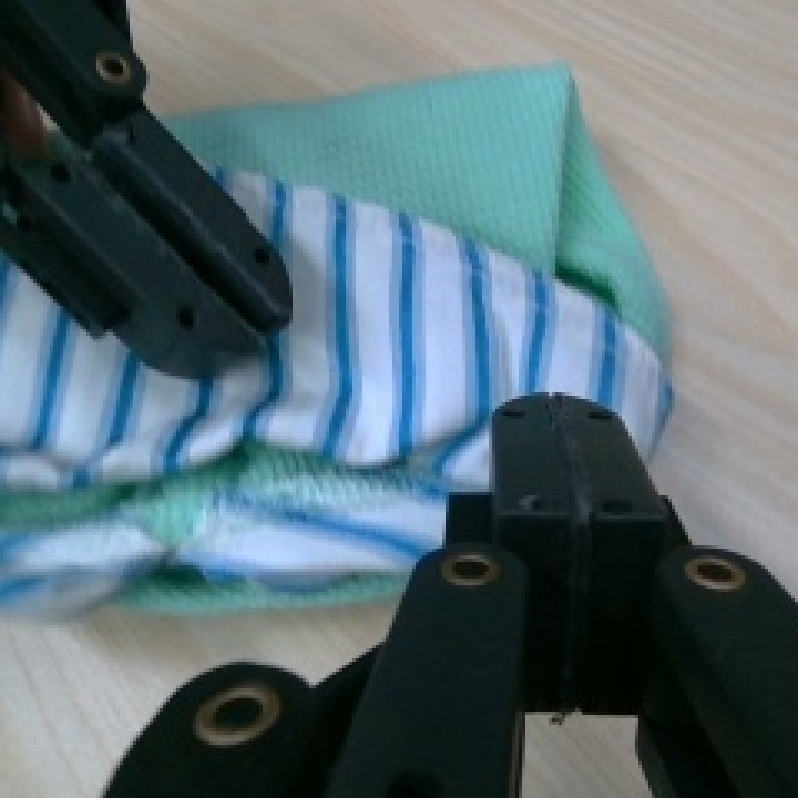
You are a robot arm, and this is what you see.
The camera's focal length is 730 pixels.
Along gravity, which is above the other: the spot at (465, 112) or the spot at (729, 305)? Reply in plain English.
The one that's higher is the spot at (465, 112).
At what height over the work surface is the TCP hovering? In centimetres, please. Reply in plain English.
The fingertips are 3.8 centimeters off the work surface.
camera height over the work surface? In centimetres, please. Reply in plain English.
The lens's height over the work surface is 14.0 centimeters.
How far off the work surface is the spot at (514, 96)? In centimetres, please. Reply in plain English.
Relative to the work surface, the height of the spot at (514, 96) is 2.8 centimeters.
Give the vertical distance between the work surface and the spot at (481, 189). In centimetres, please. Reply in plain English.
Measured up from the work surface, the spot at (481, 189) is at 2.3 centimeters.
